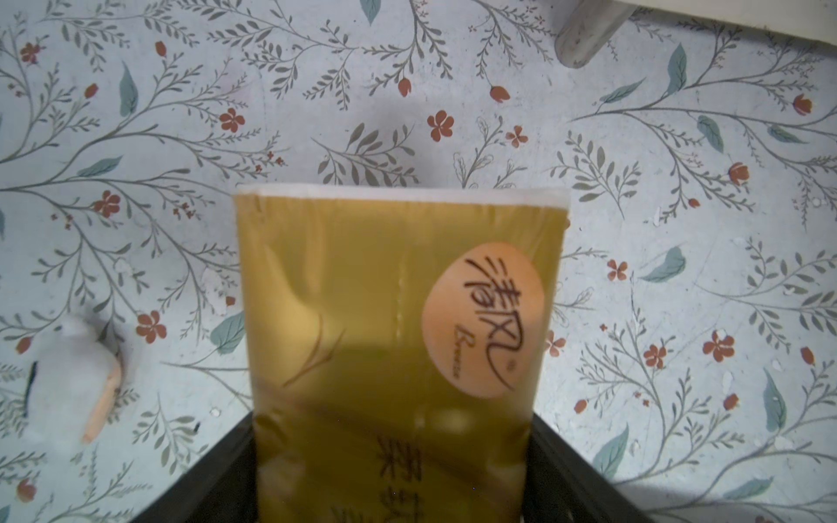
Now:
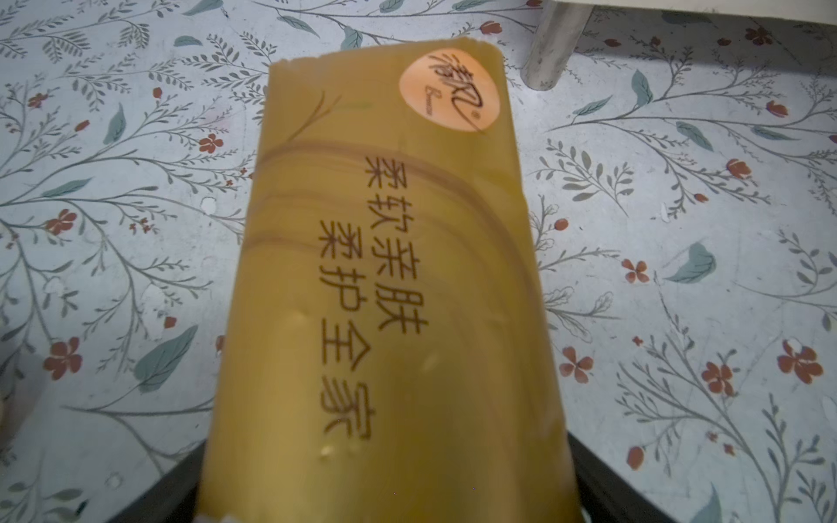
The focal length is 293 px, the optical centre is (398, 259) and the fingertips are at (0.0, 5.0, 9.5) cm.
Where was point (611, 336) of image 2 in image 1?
[584, 323]
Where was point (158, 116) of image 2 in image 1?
[169, 82]
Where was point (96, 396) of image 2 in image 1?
[185, 356]
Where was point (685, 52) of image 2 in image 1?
[735, 24]
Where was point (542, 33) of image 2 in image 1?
[585, 13]
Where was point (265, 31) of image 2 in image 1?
out of view
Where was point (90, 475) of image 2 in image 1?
[197, 408]
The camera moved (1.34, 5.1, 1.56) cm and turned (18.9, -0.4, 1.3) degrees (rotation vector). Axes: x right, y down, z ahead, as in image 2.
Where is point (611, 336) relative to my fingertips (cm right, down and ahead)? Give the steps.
Match in image 1: (584, 323)
Lens distortion: small
Corrected for the turn = (584, 323) rotated by (-18.9, 0.4, -1.3) degrees = (616, 432)
Shift in y = 432 − 336 = 96 px
Pixels from centre = 432 − 259 = 173 px
Depth = (focal length × move down − pixels from centre × move ahead) / shift = (293 × 5.1 − 173 × 1.56) / 96 = (1494.3 − 269.88) / 96 = 1224.42 / 96 = 12.8 cm
Right of the camera ≈ 9.4 cm
Down from the camera ≈ 3.2 cm
From the fingertips = (right, down, depth) − fingertips = (9.4, 3.2, 12.8) − (0.0, 5.0, 9.5) = (9.4, -1.8, 3.3) cm
Between the fingers? no
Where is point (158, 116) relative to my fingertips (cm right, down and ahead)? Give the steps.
Match in image 1: (169, 82)
Lens distortion: small
Corrected for the turn = (169, 82) rotated by (-18.9, 0.4, -1.3) degrees = (197, 200)
Shift in y = 200 − 116 = 84 px
Pixels from centre = 200 − 259 = -59 px
Depth = (focal length × move down − pixels from centre × move ahead) / shift = (293 × 5.1 − (-59) × 1.56) / 84 = (1494.3 − (-92.04)) / 84 = 1586.34 / 84 = 18.9 cm
Right of the camera ≈ -15.5 cm
Down from the camera ≈ -8.6 cm
From the fingertips = (right, down, depth) − fingertips = (-15.5, -8.6, 18.9) − (0.0, 5.0, 9.5) = (-15.5, -13.6, 9.4) cm
Between the fingers? no
